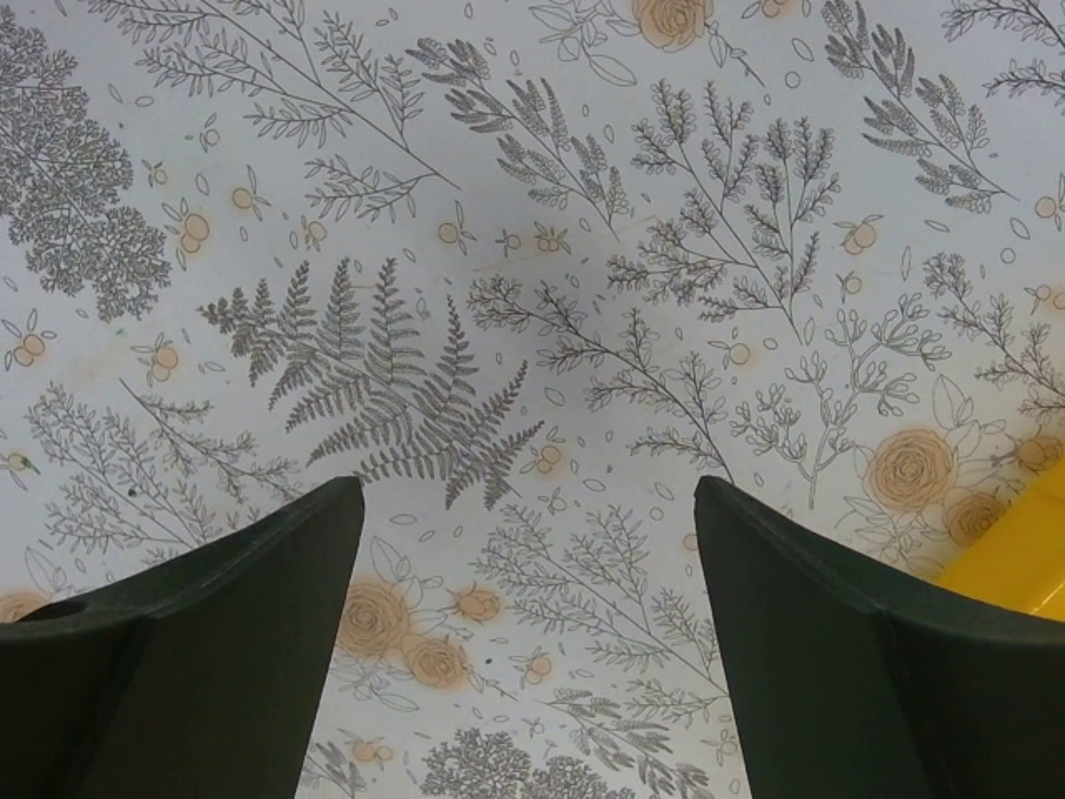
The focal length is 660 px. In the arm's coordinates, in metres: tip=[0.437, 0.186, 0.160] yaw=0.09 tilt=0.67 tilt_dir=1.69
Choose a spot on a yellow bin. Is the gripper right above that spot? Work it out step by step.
Yellow bin: at (1010, 570)
Going straight down, the gripper lands at: (539, 385)
Error right in the picture ≈ 0.194 m
Error up in the picture ≈ -0.069 m
Picture right, in the arm's axes = (cos(yaw), sin(yaw)) = (cos(0.09), sin(0.09)) = (0.996, 0.090)
Picture up, in the arm's axes = (-sin(yaw), cos(yaw)) = (-0.090, 0.996)
Move = error right · picture right + error up · picture up = 0.194 · (0.996, 0.090) + (-0.069) · (-0.090, 0.996) = (0.199, -0.051) m
New position = tip + move = (0.437, 0.186) + (0.199, -0.051) = (0.636, 0.135) m
Distance to move = √(0.199² + (-0.051)²) = 0.205 m
Lined up (within 0.02 m)? 0.205 ≥ 0.02, so no
